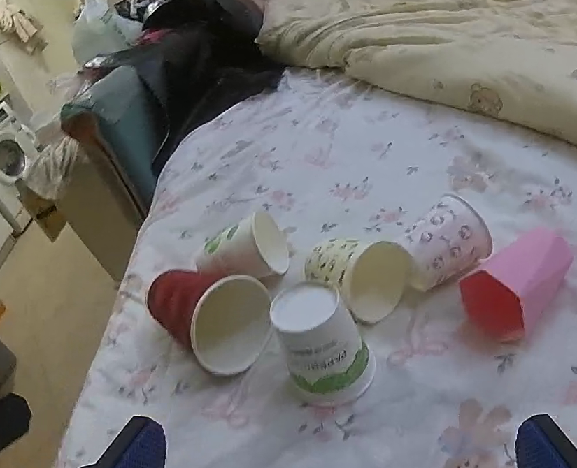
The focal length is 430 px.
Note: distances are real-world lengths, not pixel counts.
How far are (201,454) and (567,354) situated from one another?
0.297m

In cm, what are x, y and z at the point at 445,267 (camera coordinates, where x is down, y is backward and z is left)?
(2.6, -33.8, -12.9)

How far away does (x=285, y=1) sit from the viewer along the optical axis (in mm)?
1174

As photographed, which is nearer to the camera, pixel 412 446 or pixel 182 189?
pixel 412 446

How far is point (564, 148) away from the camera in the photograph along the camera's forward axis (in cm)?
43.4

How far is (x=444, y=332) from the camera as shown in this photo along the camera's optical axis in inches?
12.85

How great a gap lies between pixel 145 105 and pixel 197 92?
0.990 feet

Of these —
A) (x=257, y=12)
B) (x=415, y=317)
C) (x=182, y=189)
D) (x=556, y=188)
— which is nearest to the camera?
(x=415, y=317)

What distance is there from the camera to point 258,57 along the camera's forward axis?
1.165 m

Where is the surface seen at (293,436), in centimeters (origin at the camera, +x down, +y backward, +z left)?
(15.2, -30.0, -0.1)

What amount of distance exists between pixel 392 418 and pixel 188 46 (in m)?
0.932

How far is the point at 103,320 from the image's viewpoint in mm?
1329

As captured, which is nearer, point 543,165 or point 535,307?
point 535,307

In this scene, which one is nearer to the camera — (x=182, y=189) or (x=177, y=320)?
(x=177, y=320)

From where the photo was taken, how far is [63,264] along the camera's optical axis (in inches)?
70.81

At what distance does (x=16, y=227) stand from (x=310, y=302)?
9.283 ft

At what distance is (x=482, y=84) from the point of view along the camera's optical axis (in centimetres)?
52.2

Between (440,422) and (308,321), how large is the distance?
0.119 m

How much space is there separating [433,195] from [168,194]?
0.396 m

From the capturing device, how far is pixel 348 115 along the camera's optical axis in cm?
69.1

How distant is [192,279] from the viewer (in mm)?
378

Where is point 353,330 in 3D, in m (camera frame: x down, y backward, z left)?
(0.069, -0.301, -0.046)

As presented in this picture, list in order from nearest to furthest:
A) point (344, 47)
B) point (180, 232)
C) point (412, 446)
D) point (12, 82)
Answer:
point (412, 446) → point (180, 232) → point (344, 47) → point (12, 82)
